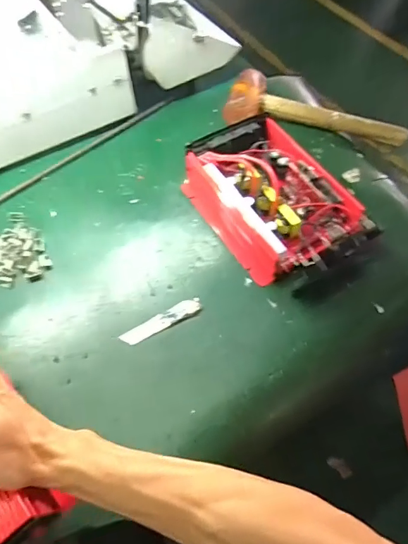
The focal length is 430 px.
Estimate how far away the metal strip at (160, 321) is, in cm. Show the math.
Edge pixels: (121, 341), (200, 301)
Real span ≈ 10.5 cm
Span in pixels = √((200 - 121)² + (341 - 301)²) = 89 px
Distance from the camera = focal length · real span / span in pixels = 430 · 10.5 / 89 = 50.7 cm
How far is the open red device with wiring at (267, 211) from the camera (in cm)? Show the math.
Edge pixels: (212, 131), (323, 266)
Real span ≈ 23.3 cm
Span in pixels = √((323 - 212)² + (266 - 131)²) = 175 px
Distance from the camera = focal length · real span / span in pixels = 430 · 23.3 / 175 = 57.3 cm
